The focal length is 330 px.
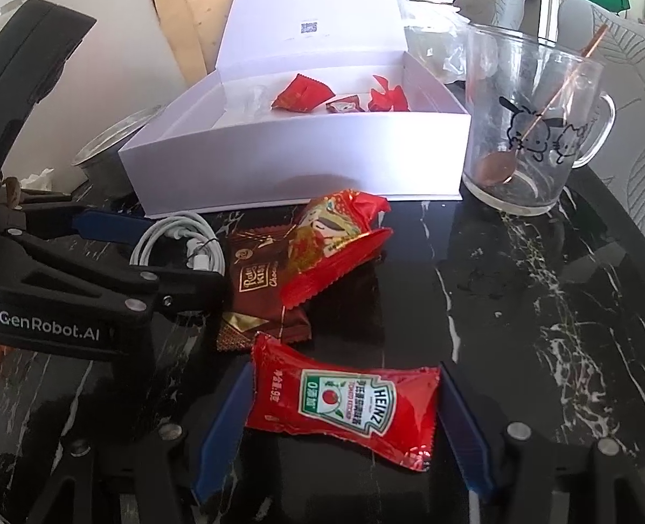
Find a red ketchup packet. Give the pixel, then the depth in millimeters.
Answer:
[345, 400], 104 millimeters

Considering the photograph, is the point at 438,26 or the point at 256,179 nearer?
the point at 256,179

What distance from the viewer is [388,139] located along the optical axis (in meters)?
0.174

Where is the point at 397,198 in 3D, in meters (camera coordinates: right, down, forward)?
(0.047, -0.040, 0.202)

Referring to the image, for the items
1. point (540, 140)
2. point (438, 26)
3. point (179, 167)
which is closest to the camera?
point (540, 140)

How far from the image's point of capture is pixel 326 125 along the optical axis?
0.560ft

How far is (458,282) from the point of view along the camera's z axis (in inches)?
6.03

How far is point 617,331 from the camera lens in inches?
4.63

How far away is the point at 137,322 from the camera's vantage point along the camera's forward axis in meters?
0.085

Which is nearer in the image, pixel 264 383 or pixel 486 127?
pixel 264 383

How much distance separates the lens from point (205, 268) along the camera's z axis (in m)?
0.166

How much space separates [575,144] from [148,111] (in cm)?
33.9

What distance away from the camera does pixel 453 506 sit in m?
0.085

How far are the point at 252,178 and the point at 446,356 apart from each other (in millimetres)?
149

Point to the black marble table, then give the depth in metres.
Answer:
(533, 335), 0.127 metres

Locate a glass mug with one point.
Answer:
(528, 131)

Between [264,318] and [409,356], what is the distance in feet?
0.210

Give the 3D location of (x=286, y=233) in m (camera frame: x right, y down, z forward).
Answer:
(-0.019, -0.015, 0.176)

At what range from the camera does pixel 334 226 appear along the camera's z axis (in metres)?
0.143

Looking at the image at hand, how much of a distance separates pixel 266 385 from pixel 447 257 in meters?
0.112
